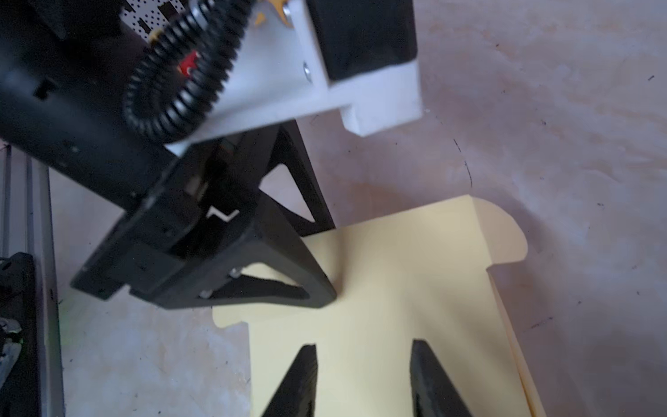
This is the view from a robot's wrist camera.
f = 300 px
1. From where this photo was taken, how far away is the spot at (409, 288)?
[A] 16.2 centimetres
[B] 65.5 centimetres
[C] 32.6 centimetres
[A] 16.2 centimetres
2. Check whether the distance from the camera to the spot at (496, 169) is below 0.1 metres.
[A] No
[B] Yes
[A] No
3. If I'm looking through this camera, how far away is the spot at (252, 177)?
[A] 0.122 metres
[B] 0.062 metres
[A] 0.122 metres
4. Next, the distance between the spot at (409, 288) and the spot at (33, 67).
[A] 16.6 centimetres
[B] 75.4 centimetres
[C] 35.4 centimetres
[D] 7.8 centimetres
[A] 16.6 centimetres
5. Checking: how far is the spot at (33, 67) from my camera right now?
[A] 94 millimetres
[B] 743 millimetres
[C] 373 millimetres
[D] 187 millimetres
[A] 94 millimetres
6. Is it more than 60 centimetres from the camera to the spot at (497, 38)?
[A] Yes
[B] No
[B] No
